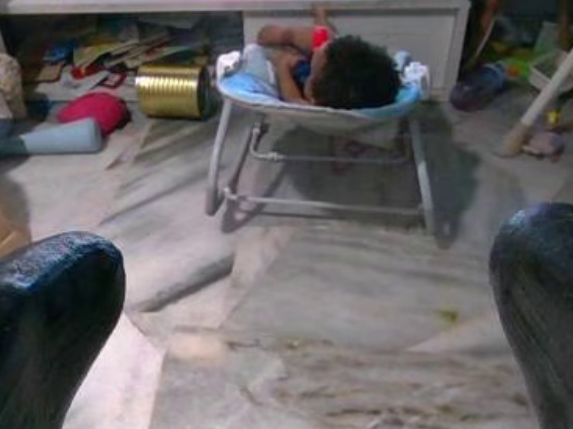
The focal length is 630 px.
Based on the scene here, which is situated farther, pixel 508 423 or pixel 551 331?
pixel 508 423

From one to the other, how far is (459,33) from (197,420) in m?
1.202

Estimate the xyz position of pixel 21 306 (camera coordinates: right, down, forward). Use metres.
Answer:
(-0.031, 0.011, 0.071)

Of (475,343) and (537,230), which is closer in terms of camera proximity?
(537,230)

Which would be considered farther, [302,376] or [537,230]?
[302,376]

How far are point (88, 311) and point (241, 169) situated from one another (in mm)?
1443

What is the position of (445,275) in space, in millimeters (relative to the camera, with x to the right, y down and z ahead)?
(305, 119, 1233)

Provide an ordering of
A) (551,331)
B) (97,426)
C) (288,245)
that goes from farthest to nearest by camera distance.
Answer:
1. (288,245)
2. (97,426)
3. (551,331)

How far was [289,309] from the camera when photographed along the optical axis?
1.164 metres

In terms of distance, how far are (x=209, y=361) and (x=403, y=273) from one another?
41.6cm

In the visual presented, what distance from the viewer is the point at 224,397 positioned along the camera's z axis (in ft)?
3.328

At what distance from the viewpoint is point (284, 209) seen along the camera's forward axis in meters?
1.395

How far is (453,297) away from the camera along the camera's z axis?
46.81 inches

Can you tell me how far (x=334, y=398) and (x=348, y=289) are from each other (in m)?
0.247

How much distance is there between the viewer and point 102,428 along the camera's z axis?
0.967m

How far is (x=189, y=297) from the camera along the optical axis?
3.903 ft

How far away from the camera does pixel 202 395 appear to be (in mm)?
1016

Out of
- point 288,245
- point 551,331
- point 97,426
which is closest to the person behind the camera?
point 551,331

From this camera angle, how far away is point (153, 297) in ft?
3.902

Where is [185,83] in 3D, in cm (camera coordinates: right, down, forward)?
(-26.4, -33.8, 163.3)

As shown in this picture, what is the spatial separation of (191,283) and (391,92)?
1.690 ft

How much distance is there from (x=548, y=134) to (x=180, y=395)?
3.629 feet

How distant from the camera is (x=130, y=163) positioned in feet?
5.069
